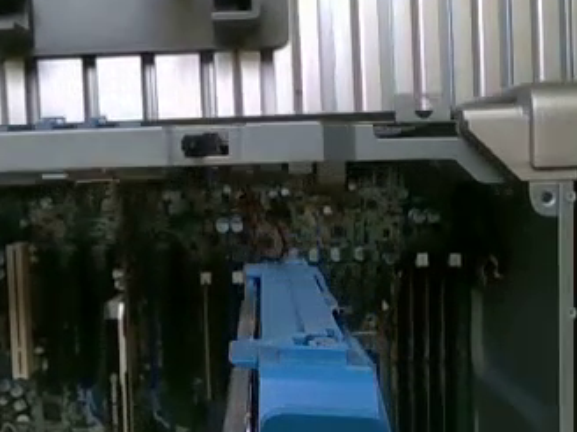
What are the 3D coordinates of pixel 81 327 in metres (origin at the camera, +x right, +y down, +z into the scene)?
(-0.134, 0.073, 0.443)

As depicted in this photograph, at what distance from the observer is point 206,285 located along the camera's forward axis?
1.454ft

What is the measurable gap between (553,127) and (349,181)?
0.163 m

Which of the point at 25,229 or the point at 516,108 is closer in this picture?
the point at 516,108

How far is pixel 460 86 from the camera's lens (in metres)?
0.465

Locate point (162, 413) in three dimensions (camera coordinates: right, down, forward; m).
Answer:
(-0.082, 0.129, 0.449)

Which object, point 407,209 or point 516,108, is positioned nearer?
point 516,108

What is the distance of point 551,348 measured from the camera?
33.5cm

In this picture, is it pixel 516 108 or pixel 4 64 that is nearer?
pixel 516 108

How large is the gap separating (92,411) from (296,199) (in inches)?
7.43

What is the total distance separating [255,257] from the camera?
0.445 metres

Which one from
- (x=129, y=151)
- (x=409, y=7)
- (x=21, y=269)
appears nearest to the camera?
(x=129, y=151)

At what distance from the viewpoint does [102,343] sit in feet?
1.456

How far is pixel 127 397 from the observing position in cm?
37.9

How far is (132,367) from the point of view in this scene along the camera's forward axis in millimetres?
384

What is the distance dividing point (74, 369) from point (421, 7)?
327 mm

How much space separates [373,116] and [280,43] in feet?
0.253

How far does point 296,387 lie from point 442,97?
0.381m

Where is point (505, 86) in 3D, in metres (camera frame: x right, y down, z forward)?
(0.141, -0.084, 0.467)

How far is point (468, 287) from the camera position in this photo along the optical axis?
459 millimetres

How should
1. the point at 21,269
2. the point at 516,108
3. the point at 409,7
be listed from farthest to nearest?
1. the point at 409,7
2. the point at 21,269
3. the point at 516,108

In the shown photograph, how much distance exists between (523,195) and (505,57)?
0.181 m

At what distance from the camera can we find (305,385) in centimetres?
11.2
